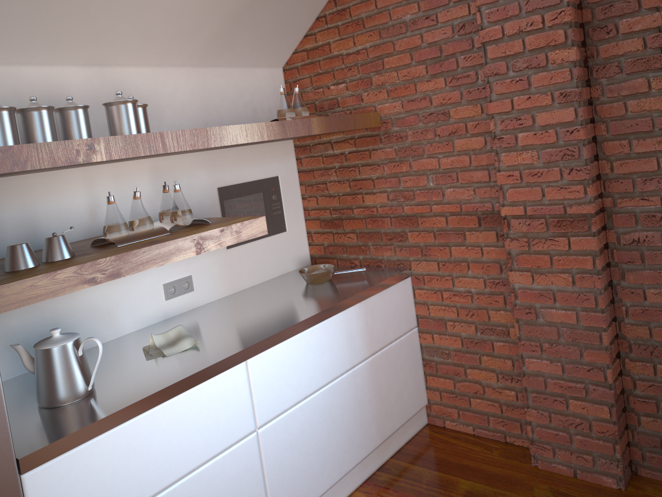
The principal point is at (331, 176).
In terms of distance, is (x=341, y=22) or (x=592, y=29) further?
(x=341, y=22)

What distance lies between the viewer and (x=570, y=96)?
2.27 m

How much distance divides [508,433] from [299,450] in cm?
113

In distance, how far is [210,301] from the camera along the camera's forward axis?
2.91 metres

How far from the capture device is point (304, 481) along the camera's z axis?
7.67ft

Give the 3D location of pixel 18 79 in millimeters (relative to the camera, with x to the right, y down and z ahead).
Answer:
(-1251, -390, 2277)

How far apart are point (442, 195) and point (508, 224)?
0.42 meters

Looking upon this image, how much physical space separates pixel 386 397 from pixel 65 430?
159 centimetres

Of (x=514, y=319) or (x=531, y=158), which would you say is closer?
(x=531, y=158)

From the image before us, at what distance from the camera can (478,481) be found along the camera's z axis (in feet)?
8.35

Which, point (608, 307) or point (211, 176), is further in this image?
point (211, 176)

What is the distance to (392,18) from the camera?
2.89 m

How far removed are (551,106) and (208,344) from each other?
5.53 feet

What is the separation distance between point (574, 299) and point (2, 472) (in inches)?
82.0

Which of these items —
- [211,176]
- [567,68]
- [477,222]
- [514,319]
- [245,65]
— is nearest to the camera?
[567,68]

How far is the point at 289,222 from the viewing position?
3.38 m

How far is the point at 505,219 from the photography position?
8.25ft

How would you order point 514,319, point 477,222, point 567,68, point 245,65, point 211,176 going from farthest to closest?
1. point 245,65
2. point 211,176
3. point 477,222
4. point 514,319
5. point 567,68

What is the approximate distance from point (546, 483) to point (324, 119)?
187 cm

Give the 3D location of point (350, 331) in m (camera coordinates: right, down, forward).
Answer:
(0.09, 0.71, 2.63)

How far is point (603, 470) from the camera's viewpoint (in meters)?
2.39

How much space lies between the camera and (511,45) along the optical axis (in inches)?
93.9

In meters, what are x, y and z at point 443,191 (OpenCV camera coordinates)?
(0.57, 0.08, 2.86)
